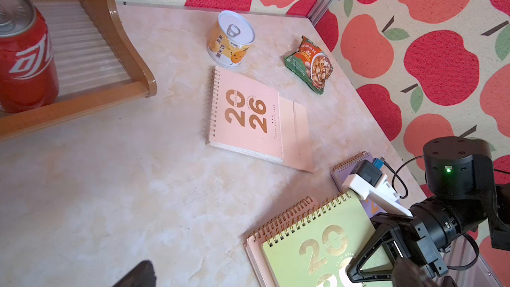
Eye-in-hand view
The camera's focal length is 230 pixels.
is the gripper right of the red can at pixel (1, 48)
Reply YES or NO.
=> YES
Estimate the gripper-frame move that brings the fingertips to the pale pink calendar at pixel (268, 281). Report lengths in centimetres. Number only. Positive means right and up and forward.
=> [-0.2, -20.1, 12.6]
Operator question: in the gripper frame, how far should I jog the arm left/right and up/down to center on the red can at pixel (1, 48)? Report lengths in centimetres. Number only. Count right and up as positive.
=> [-20.4, 6.4]
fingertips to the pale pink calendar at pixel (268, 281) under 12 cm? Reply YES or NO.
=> NO
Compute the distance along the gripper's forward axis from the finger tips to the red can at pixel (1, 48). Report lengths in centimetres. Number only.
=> 12.5
